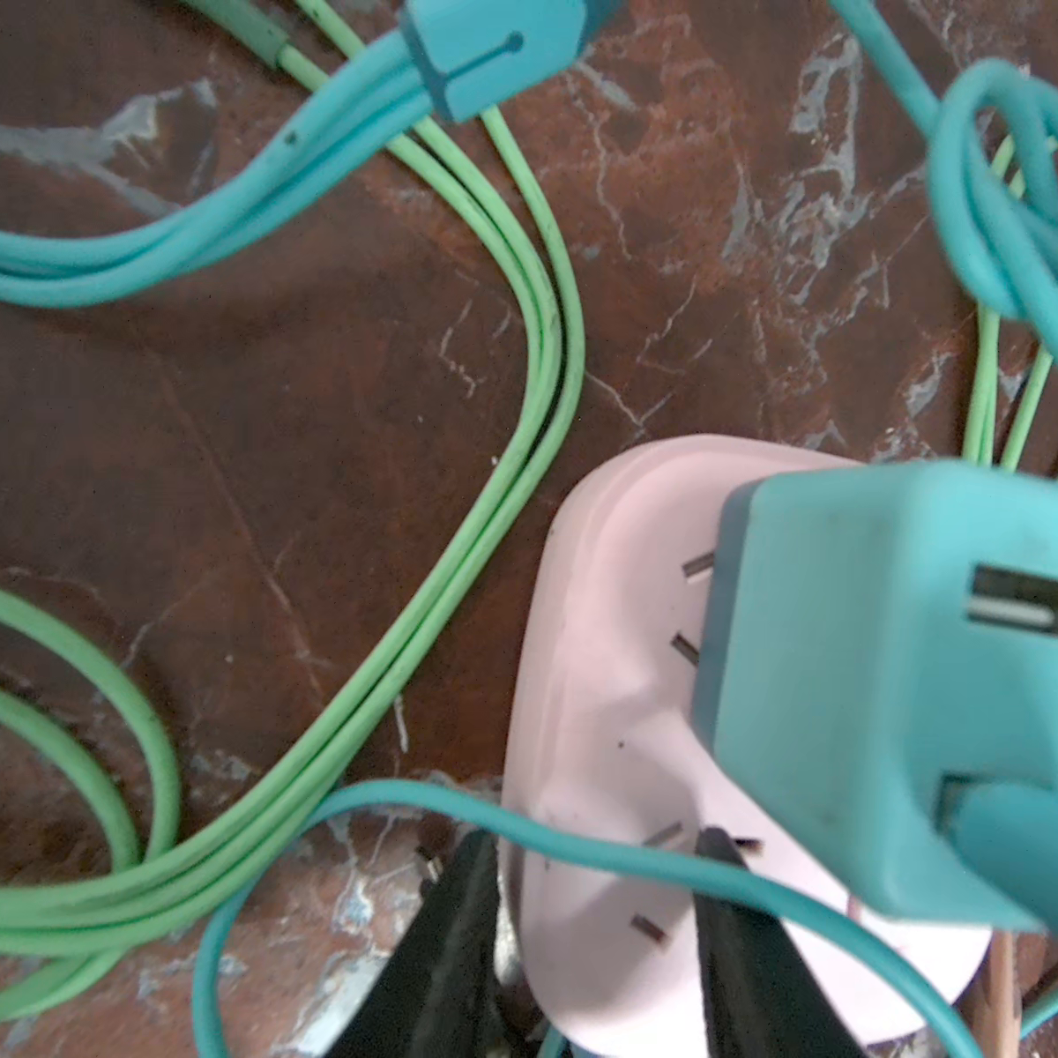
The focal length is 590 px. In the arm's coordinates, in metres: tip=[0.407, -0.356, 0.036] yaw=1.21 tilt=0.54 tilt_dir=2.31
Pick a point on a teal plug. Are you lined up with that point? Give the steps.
Teal plug: at (920, 604)
Where the gripper would land: (591, 869)
Error right in the image ≈ 0.022 m
Error up in the image ≈ 0.043 m
Image right, in the arm's axes = (cos(yaw), sin(yaw)) = (cos(1.21), sin(1.21)) = (0.353, 0.936)
Image up, in the arm's axes = (-sin(yaw), cos(yaw)) = (-0.936, 0.353)
Move = error right × image right + error up × image up = 0.022 × (0.353, 0.936) + 0.043 × (-0.936, 0.353) = (-0.032, 0.036) m
Target = tip + move = (0.407, -0.356) + (-0.032, 0.036) = (0.375, -0.320) m
Distance to move = √((-0.032)² + 0.036²) = 0.048 m
Lined up (within 0.02 m)? 0.048 ≥ 0.02, so no
